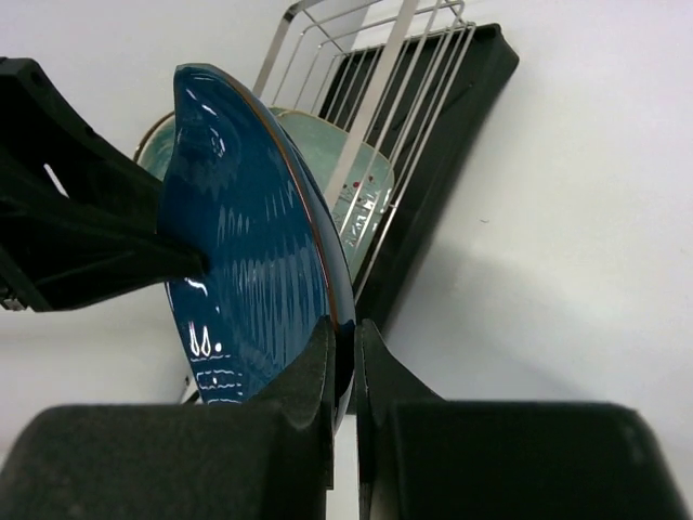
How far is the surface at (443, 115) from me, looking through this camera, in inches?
~16.1in
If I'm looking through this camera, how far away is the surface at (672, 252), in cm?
~26.9cm
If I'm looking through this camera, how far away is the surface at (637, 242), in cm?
~28.8cm
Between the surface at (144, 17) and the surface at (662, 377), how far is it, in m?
~0.790m
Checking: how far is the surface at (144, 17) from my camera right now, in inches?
~25.7in
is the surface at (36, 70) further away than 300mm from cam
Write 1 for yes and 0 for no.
0
